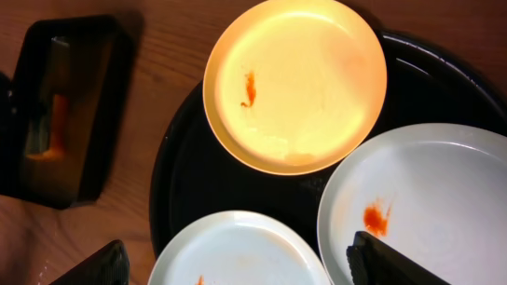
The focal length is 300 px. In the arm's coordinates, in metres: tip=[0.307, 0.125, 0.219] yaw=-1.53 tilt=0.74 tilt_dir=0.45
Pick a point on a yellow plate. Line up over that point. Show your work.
Yellow plate: at (294, 82)
Spot straight below the gripper: (310, 236)
Gap right in the picture ≈ -0.005 m
Gap up in the picture ≈ 0.156 m
Picture right, in the arm's axes = (cos(yaw), sin(yaw)) = (cos(-1.53), sin(-1.53)) = (0.041, -0.999)
Picture up, in the arm's axes = (-sin(yaw), cos(yaw)) = (0.999, 0.041)
Move = gap right × picture right + gap up × picture up = -0.005 × (0.041, -0.999) + 0.156 × (0.999, 0.041) = (0.156, 0.011) m
Target = tip + move = (0.307, 0.125) + (0.156, 0.011) = (0.463, 0.136) m
Distance to move = √(0.156² + 0.011²) = 0.156 m
Lined up to begin with (within 0.02 m)? 0.156 ≥ 0.02, so no
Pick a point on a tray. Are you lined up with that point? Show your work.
Tray: at (203, 183)
Spot straight below the gripper: (310, 236)
Gap right in the picture ≈ -0.117 m
Gap up in the picture ≈ 0.057 m
Picture right, in the arm's axes = (cos(yaw), sin(yaw)) = (cos(-1.53), sin(-1.53)) = (0.041, -0.999)
Picture up, in the arm's axes = (-sin(yaw), cos(yaw)) = (0.999, 0.041)
Move = gap right × picture right + gap up × picture up = -0.117 × (0.041, -0.999) + 0.057 × (0.999, 0.041) = (0.052, 0.119) m
Target = tip + move = (0.307, 0.125) + (0.052, 0.119) = (0.359, 0.244) m
Distance to move = √(0.052² + 0.119²) = 0.130 m
Lined up (within 0.02 m)? 0.130 ≥ 0.02, so no
